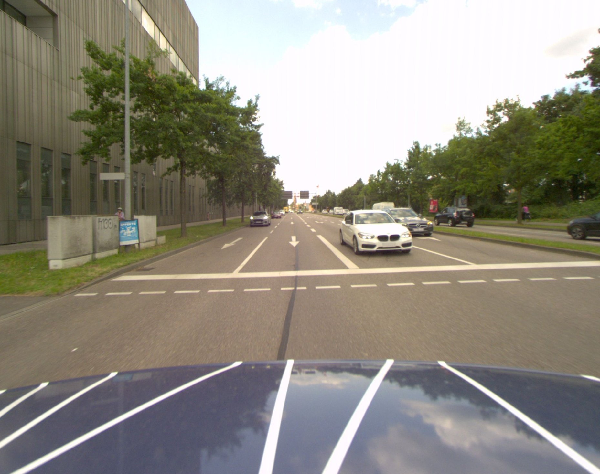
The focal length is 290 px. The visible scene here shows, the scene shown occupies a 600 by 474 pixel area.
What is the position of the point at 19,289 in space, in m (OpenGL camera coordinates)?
(-5.98, -1.11, -6.20)

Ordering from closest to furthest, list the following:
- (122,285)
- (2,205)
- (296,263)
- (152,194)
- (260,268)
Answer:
(122,285)
(260,268)
(296,263)
(2,205)
(152,194)

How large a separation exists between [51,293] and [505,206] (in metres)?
41.7

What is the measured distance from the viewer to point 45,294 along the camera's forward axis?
600 centimetres

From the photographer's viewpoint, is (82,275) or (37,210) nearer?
(82,275)

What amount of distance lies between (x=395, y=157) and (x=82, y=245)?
163ft

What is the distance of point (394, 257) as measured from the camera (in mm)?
9519

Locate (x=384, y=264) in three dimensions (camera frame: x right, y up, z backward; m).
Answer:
(2.40, -0.75, -8.53)

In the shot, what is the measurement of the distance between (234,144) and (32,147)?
386 inches

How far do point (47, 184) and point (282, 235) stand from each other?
42.8ft

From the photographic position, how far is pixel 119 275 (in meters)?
7.55

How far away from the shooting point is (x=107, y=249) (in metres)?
9.10

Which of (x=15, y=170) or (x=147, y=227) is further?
(x=15, y=170)

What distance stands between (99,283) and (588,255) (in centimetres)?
1238

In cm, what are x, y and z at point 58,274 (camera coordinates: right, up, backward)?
(-599, -92, -721)

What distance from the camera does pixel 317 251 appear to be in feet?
37.1

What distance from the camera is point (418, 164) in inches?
1707

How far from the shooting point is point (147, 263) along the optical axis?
9.05 meters

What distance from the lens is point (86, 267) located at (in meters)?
8.18

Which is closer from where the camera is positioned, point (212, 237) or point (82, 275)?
point (82, 275)

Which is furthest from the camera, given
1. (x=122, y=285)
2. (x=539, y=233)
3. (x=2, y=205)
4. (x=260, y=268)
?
(x=539, y=233)

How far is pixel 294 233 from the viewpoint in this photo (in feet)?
62.9

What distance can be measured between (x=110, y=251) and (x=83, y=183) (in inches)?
448
